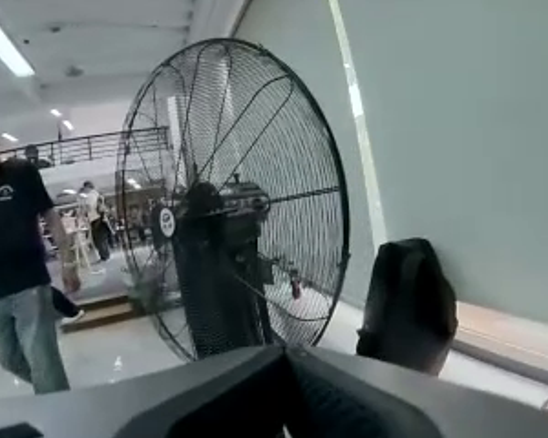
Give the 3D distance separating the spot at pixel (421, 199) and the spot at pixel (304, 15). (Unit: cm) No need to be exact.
Roughly 107 cm in a straight line.

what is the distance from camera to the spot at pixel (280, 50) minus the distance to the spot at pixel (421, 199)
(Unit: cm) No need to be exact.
It's 63 cm deeper.

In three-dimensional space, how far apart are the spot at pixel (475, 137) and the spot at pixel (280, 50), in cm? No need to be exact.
approx 126 cm

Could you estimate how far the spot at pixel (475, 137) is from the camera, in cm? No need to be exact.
Around 62 cm.

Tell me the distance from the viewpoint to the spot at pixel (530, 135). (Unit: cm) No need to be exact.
The camera is 49 cm from the spot at pixel (530, 135).

